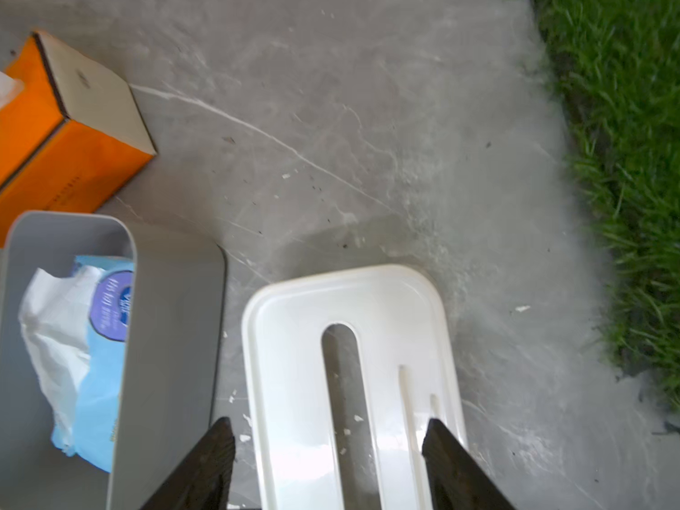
Operator: From the camera, how far is the spot at (107, 362)?
a. 4 cm
b. 7 cm
c. 12 cm
d. 20 cm
Robot: d
Operator: The spot at (196, 217): how much farther than the spot at (537, 445)?
a. 8 cm
b. 4 cm
Robot: a
Operator: Estimate how far from the lens the spot at (265, 346) is.
a. 20 cm
b. 35 cm
c. 64 cm
Robot: a
Operator: Could you check if the spot at (105, 384) is closer to the camera than 40 cm?
a. Yes
b. No
Robot: a
Operator: From this vantage point, how far off is the spot at (143, 409)?
a. 18 cm
b. 4 cm
c. 39 cm
d. 8 cm
Robot: a
Operator: how about the spot at (473, 288), is it farther than 9 cm from the camera
a. No
b. Yes
Robot: b
Operator: How far do you reckon the spot at (473, 288) is from the spot at (143, 409)?
a. 22 cm
b. 132 cm
c. 73 cm
d. 40 cm
Robot: a
